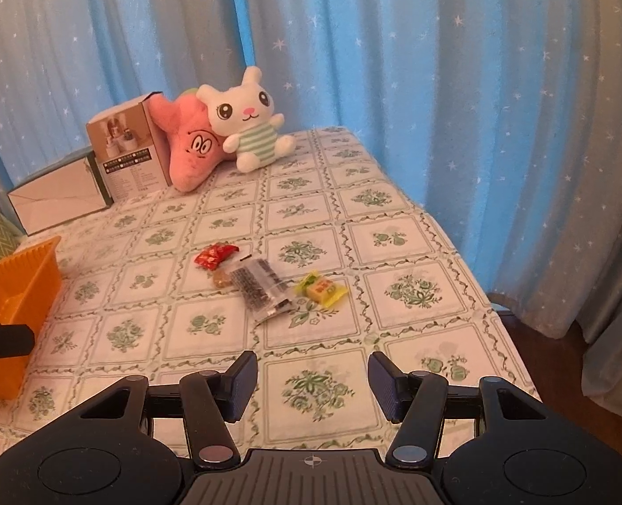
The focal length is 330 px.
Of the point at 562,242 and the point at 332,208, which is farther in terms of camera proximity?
the point at 562,242

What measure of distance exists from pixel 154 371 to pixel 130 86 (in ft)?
2.896

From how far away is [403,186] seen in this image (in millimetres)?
870

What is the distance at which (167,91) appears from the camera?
0.769 m

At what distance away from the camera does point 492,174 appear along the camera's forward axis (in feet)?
2.547

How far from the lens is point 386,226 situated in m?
0.397

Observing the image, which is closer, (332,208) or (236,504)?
(236,504)

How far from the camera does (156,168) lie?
583 mm

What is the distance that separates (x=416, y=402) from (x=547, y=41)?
36.14 inches

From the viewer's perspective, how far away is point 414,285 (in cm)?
31.5

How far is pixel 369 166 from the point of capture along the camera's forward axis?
1.722 feet

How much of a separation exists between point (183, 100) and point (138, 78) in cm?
34.4

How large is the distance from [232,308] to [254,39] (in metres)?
0.614

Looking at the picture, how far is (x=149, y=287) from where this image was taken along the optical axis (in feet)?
1.210

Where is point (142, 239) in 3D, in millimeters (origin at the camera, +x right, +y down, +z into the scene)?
(-257, -24, 460)

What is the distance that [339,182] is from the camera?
497 mm

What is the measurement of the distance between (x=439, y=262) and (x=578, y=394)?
3.462 ft

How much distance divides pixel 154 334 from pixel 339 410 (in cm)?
20.5

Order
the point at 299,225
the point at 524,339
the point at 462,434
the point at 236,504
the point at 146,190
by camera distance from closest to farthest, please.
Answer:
the point at 236,504
the point at 462,434
the point at 299,225
the point at 146,190
the point at 524,339

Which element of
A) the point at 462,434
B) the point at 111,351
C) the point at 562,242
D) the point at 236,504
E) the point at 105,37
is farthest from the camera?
the point at 562,242

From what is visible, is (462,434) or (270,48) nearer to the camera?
(462,434)

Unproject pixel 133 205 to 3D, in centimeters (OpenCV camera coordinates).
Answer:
(-34.2, -9.6, 57.1)

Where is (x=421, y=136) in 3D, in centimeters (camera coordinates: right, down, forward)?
(28.2, -30.2, 78.5)
